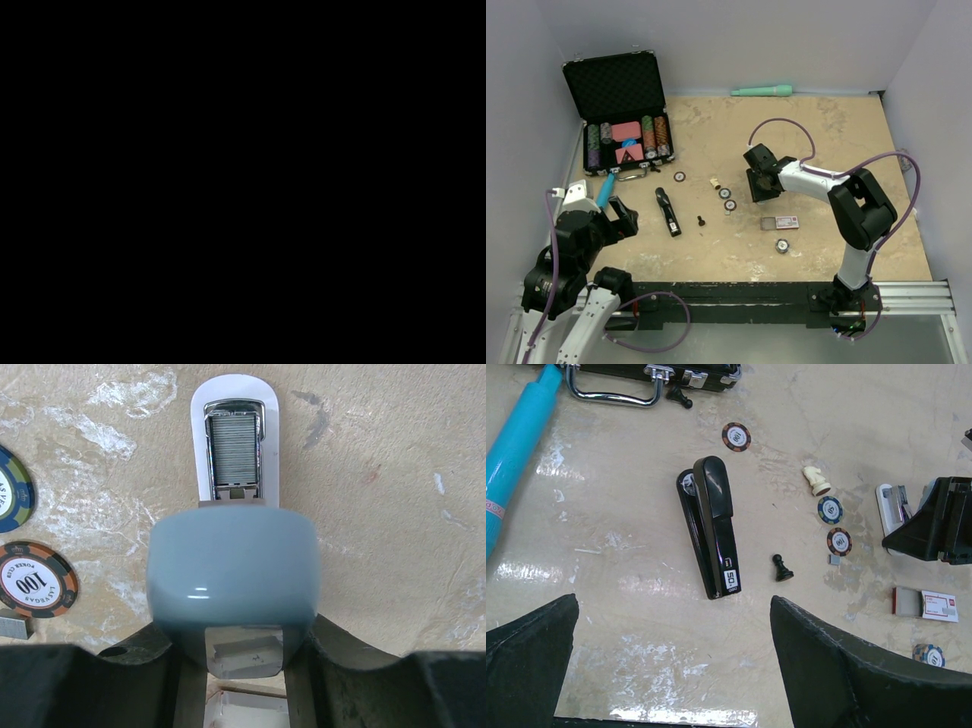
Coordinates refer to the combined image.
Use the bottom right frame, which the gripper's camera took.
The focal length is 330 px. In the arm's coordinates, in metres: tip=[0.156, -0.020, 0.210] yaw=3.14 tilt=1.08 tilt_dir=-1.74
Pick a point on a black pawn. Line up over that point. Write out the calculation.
Black pawn: pixel (781, 568)
Going straight down, the gripper lands at: (624, 611)
Offset right in the picture ≈ 0.182 m
Offset up in the picture ≈ 0.050 m
Picture right, in the arm's axes = (cos(yaw), sin(yaw)) = (cos(3.14), sin(3.14)) = (-1.000, 0.002)
Picture up, in the arm's axes = (-sin(yaw), cos(yaw)) = (-0.002, -1.000)
Move = offset right × picture right + offset up × picture up = 0.182 × (-1.000, 0.002) + 0.050 × (-0.002, -1.000) = (-0.182, -0.050) m
New position = tip + move = (0.156, -0.020) + (-0.182, -0.050) = (-0.026, -0.070) m
Length of the move = √((-0.182)² + (-0.050)²) = 0.189 m
Lined up already (within 0.02 m)? 0.189 ≥ 0.02, so no
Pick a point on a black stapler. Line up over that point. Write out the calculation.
Black stapler: pixel (712, 535)
Going straight down, the gripper lands at: (624, 611)
Offset right in the picture ≈ 0.079 m
Offset up in the picture ≈ 0.076 m
Picture right, in the arm's axes = (cos(yaw), sin(yaw)) = (cos(3.14), sin(3.14)) = (-1.000, 0.002)
Picture up, in the arm's axes = (-sin(yaw), cos(yaw)) = (-0.002, -1.000)
Move = offset right × picture right + offset up × picture up = 0.079 × (-1.000, 0.002) + 0.076 × (-0.002, -1.000) = (-0.079, -0.076) m
New position = tip + move = (0.156, -0.020) + (-0.079, -0.076) = (0.077, -0.096) m
Length of the move = √((-0.079)² + (-0.076)²) = 0.110 m
Lined up already (within 0.02 m)? 0.110 ≥ 0.02, so no
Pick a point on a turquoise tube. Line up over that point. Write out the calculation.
Turquoise tube: pixel (497, 478)
Going straight down, the gripper lands at: (624, 611)
Offset right in the picture ≈ -0.122 m
Offset up in the picture ≈ 0.116 m
Picture right, in the arm's axes = (cos(yaw), sin(yaw)) = (cos(3.14), sin(3.14)) = (-1.000, 0.002)
Picture up, in the arm's axes = (-sin(yaw), cos(yaw)) = (-0.002, -1.000)
Move = offset right × picture right + offset up × picture up = -0.122 × (-1.000, 0.002) + 0.116 × (-0.002, -1.000) = (0.122, -0.116) m
New position = tip + move = (0.156, -0.020) + (0.122, -0.116) = (0.278, -0.136) m
Length of the move = √(0.122² + (-0.116)²) = 0.168 m
Lined up already (within 0.02 m)? 0.168 ≥ 0.02, so no
